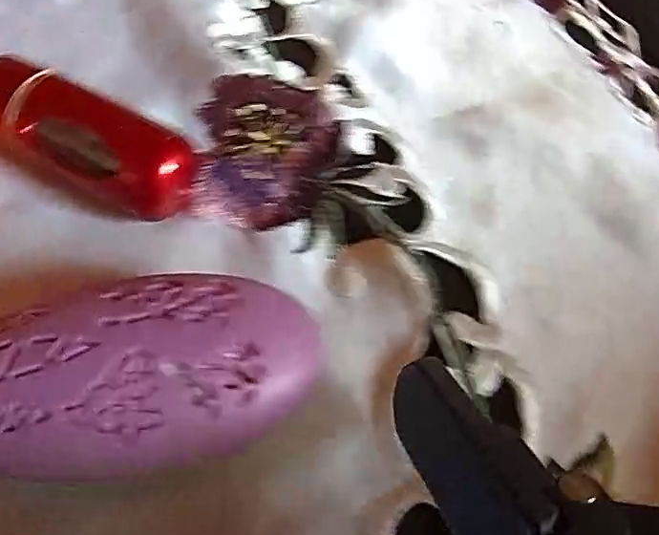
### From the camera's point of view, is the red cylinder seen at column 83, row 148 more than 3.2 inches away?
Yes

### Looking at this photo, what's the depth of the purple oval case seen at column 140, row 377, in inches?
Somewhere near 3.9 inches.

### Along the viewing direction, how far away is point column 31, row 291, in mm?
Roughly 130 millimeters from the viewpoint.

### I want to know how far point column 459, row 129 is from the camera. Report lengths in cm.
About 19.0 centimeters.

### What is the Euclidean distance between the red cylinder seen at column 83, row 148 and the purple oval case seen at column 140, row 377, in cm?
It comes to 6.9 centimeters.

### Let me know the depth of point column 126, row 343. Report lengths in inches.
That's 4.0 inches.

